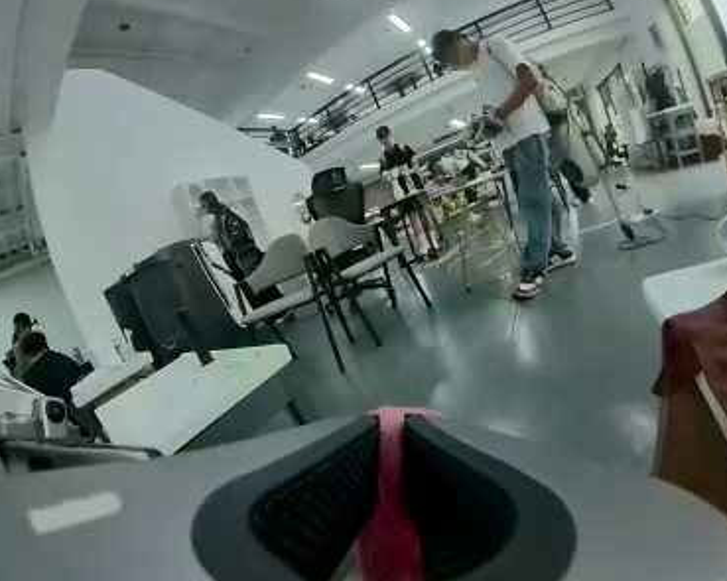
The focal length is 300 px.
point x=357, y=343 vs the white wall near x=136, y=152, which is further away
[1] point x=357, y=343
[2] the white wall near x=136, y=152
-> [2]
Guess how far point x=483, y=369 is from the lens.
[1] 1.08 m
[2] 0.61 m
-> [1]
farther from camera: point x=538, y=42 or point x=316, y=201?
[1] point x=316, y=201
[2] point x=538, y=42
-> [2]
